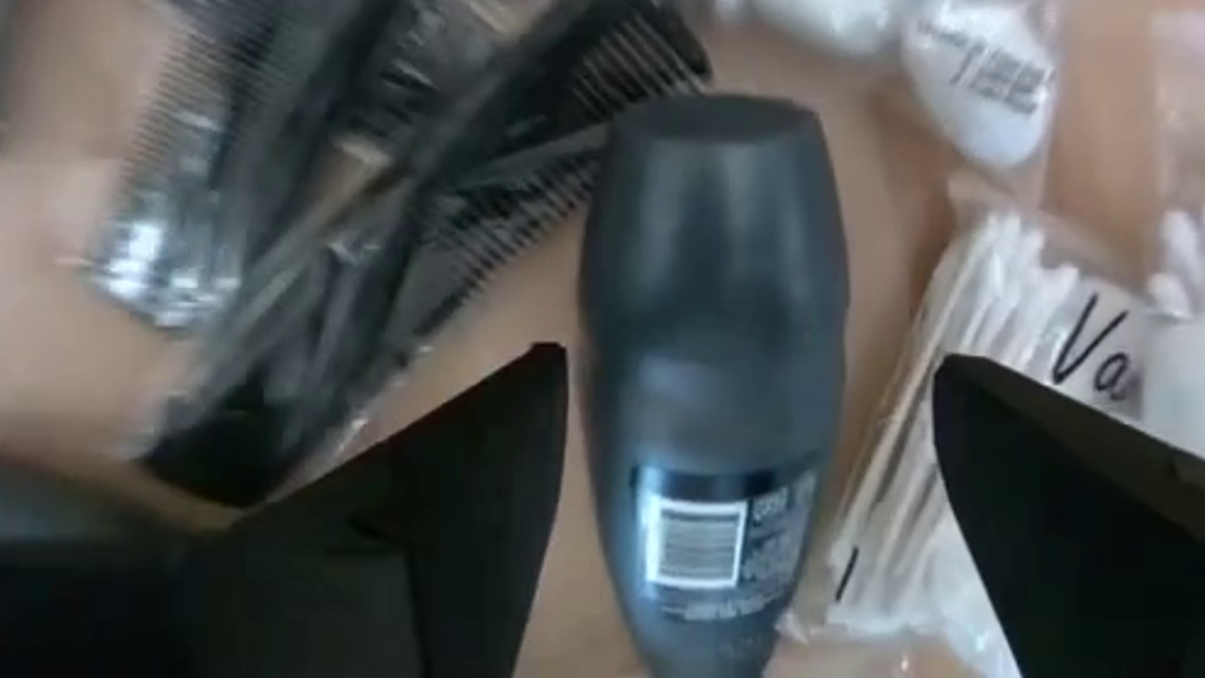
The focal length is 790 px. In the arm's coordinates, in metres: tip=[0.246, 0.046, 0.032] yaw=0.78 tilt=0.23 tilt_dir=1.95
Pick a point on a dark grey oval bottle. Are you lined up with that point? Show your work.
Dark grey oval bottle: pixel (708, 349)
Spot straight below the gripper: (745, 366)
Error right in the picture: about -0.006 m
Error up in the picture: about 0.003 m
Picture right, in the arm's axes = (cos(yaw), sin(yaw)) = (cos(0.78), sin(0.78)) = (0.711, 0.703)
Picture up, in the arm's axes = (-sin(yaw), cos(yaw)) = (-0.703, 0.711)
Move = error right * picture right + error up * picture up = -0.006 * (0.711, 0.703) + 0.003 * (-0.703, 0.711) = (-0.006, -0.002) m
Goal = tip + move = (0.246, 0.046) + (-0.006, -0.002) = (0.240, 0.044) m
Length of the move = sqrt((-0.006)^2 + (-0.002)^2) = 0.006 m
Lined up (within 0.02 m)? 0.006 < 0.02, so yes
